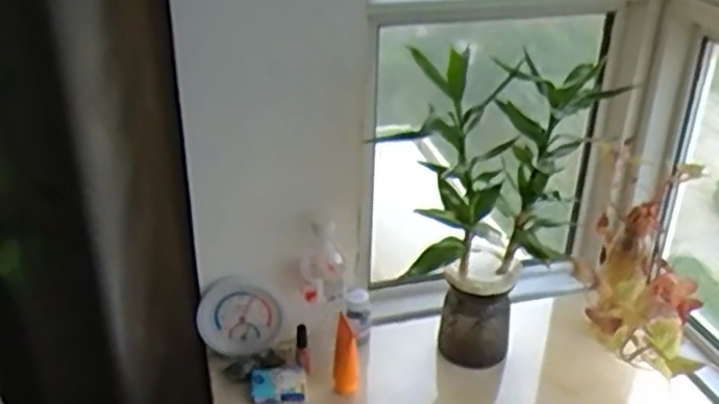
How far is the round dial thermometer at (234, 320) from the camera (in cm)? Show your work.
Edge pixels: (196, 316), (283, 316)
Physical span ≈ 12.4 cm
Span in the image = 283 - 196 = 87 px
Focal length ≈ 750 px
Distance from the camera = focal length * physical span / span in the image = 750 * 12.4 / 87 = 106.9 cm
